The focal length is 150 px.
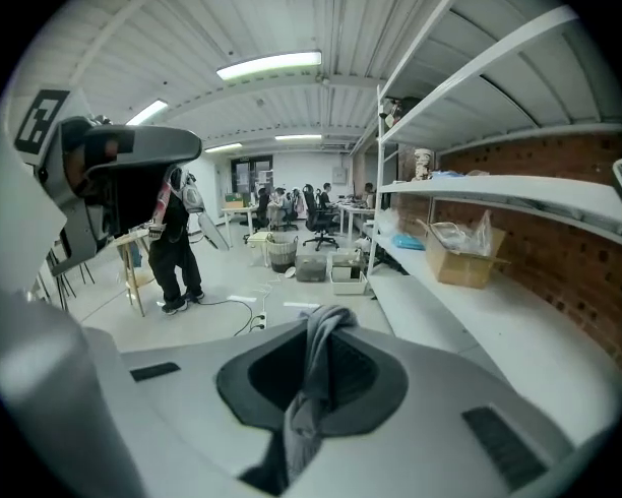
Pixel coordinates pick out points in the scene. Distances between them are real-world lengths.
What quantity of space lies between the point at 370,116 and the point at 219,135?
164.07 inches

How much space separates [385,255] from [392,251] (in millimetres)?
1216

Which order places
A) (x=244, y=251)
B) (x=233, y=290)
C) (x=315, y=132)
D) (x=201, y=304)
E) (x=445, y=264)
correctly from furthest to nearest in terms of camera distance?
(x=315, y=132), (x=244, y=251), (x=233, y=290), (x=201, y=304), (x=445, y=264)

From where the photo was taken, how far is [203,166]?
3.93m

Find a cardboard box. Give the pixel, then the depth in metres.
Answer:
(460, 259), 0.436 metres

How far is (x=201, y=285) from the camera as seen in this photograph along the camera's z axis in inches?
64.20

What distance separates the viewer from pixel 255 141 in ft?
13.40

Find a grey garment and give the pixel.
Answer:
(310, 393)

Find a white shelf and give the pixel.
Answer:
(514, 348)

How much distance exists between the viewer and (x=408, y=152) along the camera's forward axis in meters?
1.61

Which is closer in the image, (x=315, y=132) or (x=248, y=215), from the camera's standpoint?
(x=248, y=215)

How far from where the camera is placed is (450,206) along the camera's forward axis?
1.04m

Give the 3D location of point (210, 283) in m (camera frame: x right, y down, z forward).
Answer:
(-1.234, 0.418, 1.686)

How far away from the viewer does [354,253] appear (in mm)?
1969

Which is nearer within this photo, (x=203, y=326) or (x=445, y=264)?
(x=445, y=264)

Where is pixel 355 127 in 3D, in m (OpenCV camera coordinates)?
(1.168, -3.304, 3.411)

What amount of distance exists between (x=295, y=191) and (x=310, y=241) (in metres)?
1.74

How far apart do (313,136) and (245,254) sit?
332.6cm

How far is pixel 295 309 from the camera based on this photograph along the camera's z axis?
1.30m

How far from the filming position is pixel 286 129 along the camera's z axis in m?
3.58
